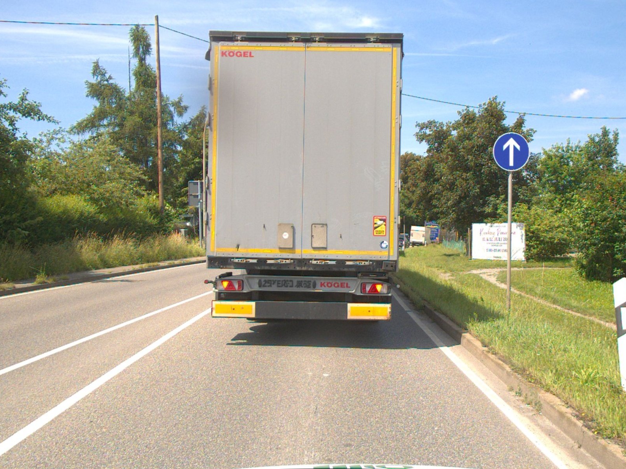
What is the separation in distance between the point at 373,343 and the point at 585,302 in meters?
8.78

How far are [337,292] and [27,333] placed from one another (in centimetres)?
456

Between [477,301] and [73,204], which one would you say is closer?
[477,301]

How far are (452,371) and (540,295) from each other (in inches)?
448

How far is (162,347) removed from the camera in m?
8.29

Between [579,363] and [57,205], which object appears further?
[57,205]

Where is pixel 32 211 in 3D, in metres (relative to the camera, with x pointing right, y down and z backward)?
(-8.60, -0.67, -19.62)

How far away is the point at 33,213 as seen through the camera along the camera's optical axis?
19.3 metres

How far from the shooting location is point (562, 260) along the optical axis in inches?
1154

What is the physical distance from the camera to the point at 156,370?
6916 mm

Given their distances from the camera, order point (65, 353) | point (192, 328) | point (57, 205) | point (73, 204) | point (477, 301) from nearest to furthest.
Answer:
1. point (65, 353)
2. point (192, 328)
3. point (477, 301)
4. point (57, 205)
5. point (73, 204)

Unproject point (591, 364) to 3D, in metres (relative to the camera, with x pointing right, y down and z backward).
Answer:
(2.76, 1.23, -6.20)

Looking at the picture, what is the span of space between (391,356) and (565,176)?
62.5 metres

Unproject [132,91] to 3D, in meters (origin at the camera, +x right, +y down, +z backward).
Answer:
(-12.14, -9.19, -42.72)

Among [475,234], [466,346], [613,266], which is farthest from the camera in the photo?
[475,234]

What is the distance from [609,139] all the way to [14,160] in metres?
40.1

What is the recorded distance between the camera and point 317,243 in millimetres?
8526

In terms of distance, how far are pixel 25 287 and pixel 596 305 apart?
13.5m

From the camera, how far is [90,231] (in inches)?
936

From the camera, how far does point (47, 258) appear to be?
19.0 m

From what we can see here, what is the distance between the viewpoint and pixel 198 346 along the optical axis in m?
8.34

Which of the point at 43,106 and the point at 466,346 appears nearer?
the point at 466,346

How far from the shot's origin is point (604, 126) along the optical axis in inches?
1760
